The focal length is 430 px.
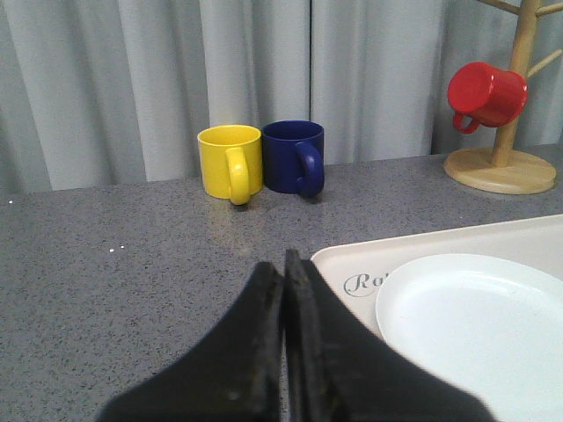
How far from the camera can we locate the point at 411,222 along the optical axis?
524 millimetres

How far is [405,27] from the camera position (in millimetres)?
620

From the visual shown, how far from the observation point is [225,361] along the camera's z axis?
0.070 metres

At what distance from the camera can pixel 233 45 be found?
0.596 metres

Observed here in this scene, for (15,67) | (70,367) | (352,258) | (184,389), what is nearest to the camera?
(184,389)

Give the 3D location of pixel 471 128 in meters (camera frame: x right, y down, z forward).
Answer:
(0.255, -0.085, 0.586)

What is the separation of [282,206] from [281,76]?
0.640 feet

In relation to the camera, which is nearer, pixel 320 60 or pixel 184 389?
pixel 184 389

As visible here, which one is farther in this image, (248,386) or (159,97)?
(159,97)

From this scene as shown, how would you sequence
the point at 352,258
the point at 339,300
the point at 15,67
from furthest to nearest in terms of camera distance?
the point at 15,67 → the point at 352,258 → the point at 339,300

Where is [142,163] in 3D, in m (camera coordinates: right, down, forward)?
(-0.217, -0.044, 0.672)

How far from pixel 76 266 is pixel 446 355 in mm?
376

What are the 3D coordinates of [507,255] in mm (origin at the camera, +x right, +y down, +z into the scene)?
(235, 67, 455)

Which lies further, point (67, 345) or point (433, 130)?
point (433, 130)

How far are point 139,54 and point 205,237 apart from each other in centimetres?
26.6

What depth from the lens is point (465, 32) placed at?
654 millimetres

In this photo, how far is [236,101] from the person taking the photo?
630 mm

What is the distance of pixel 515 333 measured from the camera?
0.358 meters

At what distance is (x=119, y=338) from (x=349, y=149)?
0.459 meters

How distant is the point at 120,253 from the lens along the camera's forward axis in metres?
0.488

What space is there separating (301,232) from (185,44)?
32.0 cm

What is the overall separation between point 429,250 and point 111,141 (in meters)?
0.485

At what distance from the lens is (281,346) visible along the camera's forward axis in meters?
0.101
